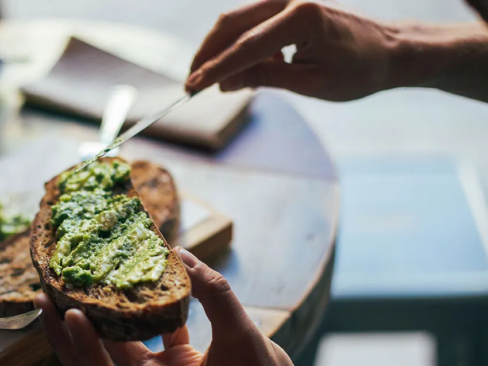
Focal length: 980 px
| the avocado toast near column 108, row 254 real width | 7.3 cm |
